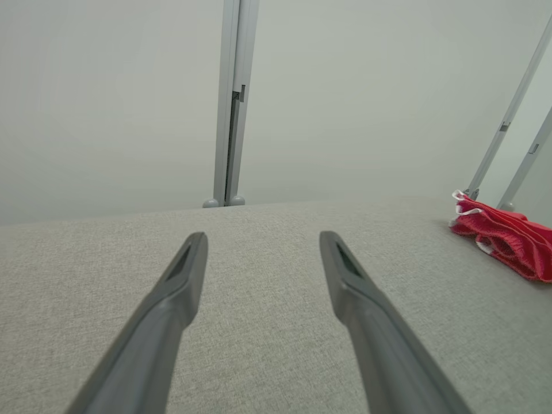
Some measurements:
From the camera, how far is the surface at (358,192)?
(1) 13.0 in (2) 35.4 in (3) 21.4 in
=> (2)
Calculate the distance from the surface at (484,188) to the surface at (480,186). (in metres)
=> 0.016 m
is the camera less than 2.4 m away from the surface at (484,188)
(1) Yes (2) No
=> (1)
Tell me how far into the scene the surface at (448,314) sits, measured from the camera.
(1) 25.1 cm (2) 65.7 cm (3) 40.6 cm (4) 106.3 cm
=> (1)
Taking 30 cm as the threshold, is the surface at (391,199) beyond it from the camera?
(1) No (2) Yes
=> (2)
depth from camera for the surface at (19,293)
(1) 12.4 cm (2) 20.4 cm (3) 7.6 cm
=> (2)
